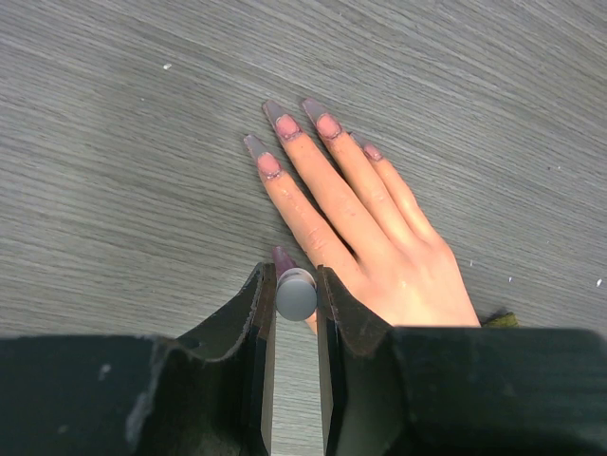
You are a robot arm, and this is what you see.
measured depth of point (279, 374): 0.211 m
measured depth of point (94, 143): 0.167 m
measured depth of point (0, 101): 0.155 m
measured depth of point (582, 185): 0.247 m
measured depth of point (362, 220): 0.182 m
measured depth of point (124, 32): 0.162 m
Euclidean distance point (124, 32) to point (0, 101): 0.059 m
